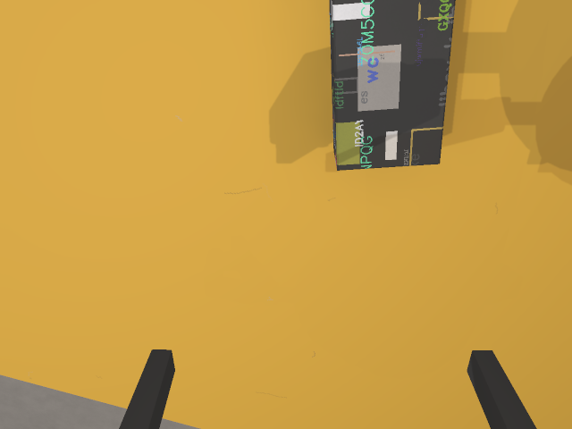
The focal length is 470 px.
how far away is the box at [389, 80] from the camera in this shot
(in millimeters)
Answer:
202 millimeters or so.
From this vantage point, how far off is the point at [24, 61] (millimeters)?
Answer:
The camera is 226 millimeters from the point at [24, 61].
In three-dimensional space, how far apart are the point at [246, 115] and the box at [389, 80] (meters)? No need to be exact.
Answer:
Best guess: 0.07 meters.
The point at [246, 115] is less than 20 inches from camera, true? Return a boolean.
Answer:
true
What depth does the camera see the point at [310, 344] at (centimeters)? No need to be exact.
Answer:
It's roughly 32 centimeters from the lens.
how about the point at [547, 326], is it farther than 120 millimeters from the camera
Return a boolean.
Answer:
true
